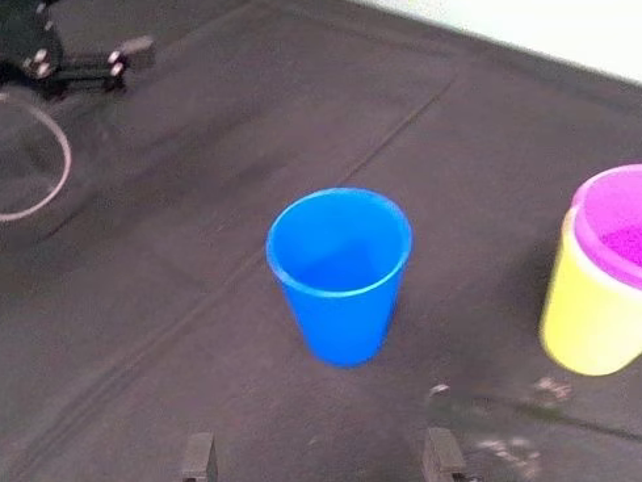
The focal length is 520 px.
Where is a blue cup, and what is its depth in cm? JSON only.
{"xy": [339, 244], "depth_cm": 27.7}
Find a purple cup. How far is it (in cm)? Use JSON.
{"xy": [637, 212], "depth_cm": 23.2}
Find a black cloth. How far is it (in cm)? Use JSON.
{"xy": [47, 357], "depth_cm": 31.7}
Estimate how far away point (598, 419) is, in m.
0.253
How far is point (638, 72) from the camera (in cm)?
63.4
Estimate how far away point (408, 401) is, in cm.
27.1
